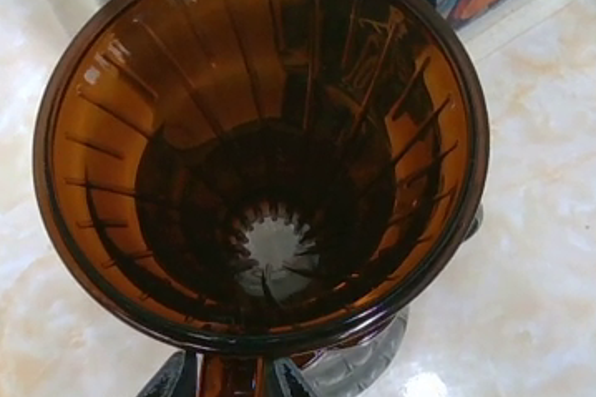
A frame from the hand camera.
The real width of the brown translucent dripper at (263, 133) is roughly 0.100 meters.
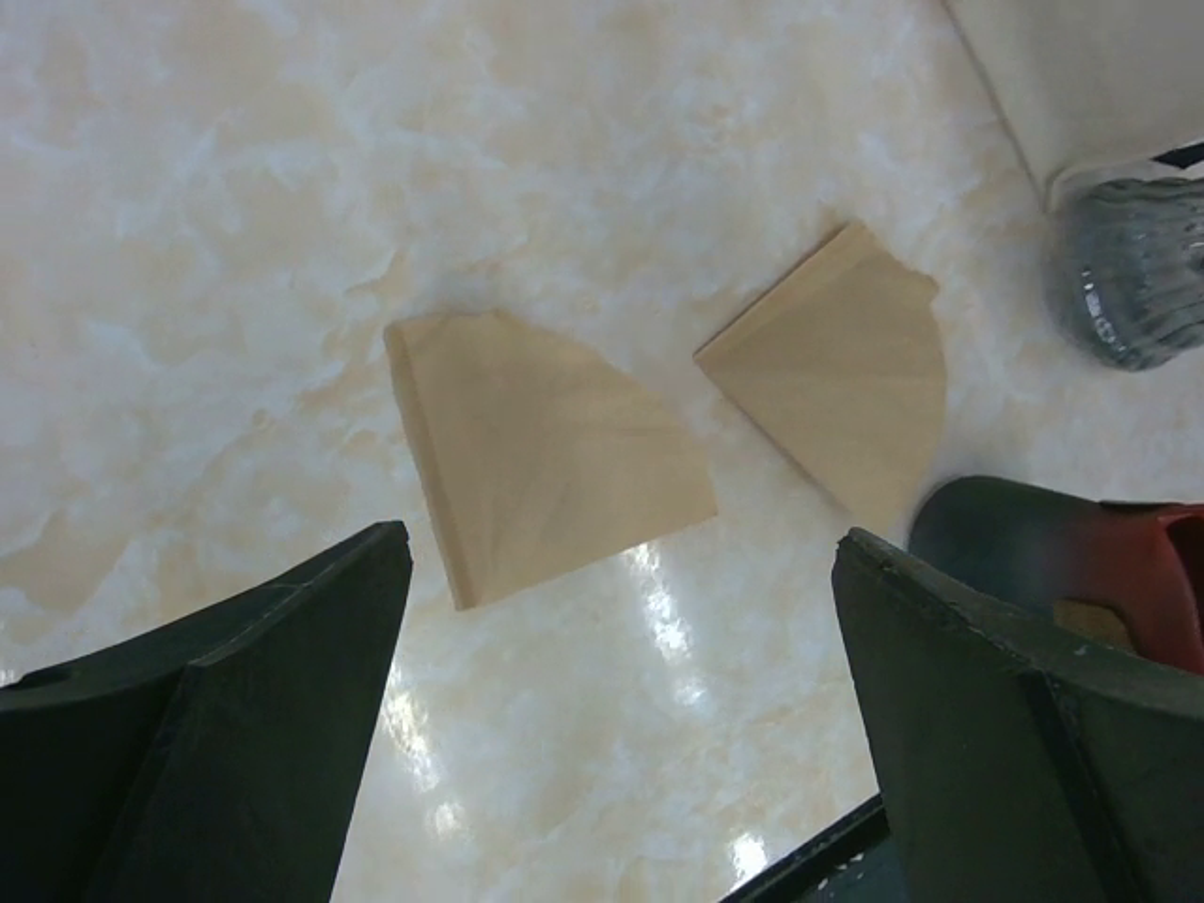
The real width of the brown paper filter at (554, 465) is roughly 0.099 meters.
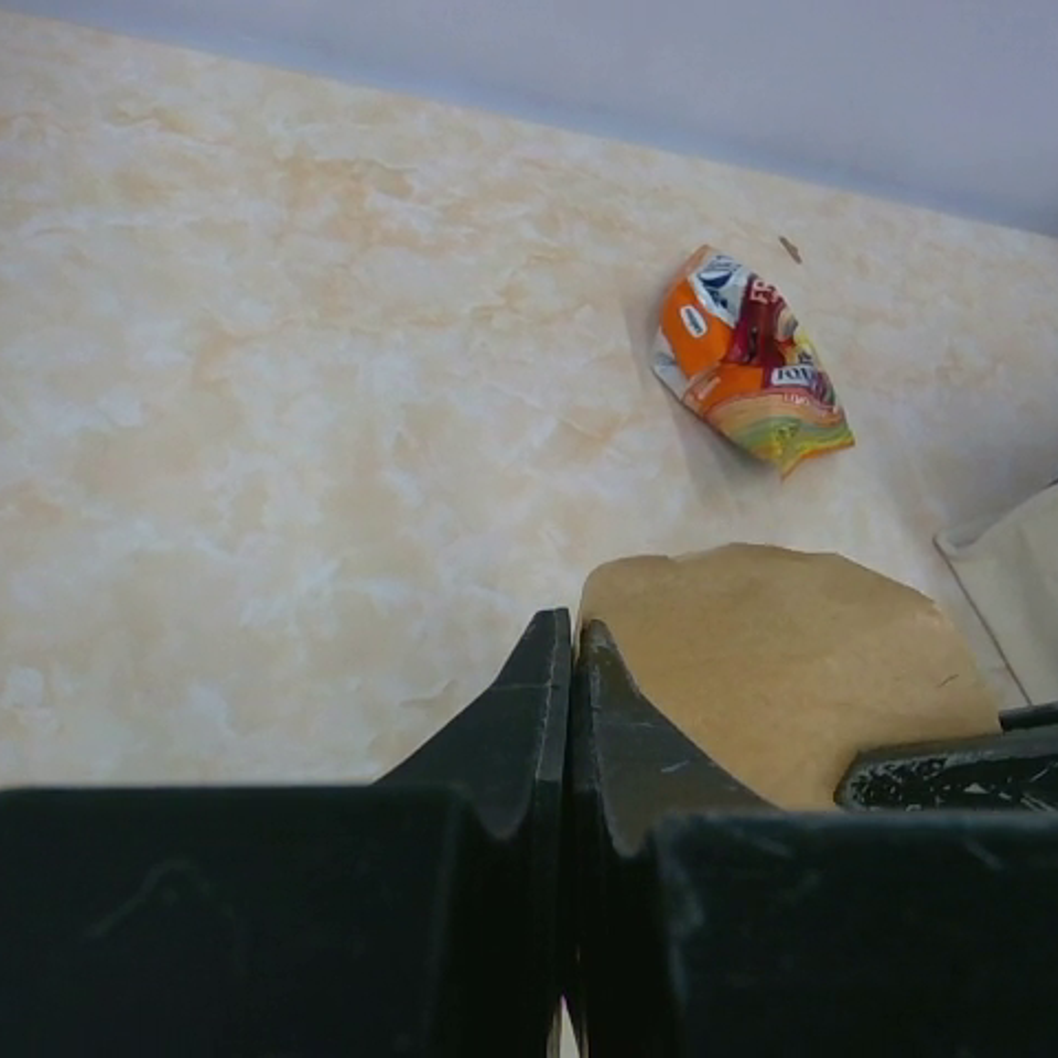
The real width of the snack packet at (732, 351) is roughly 0.072 meters.
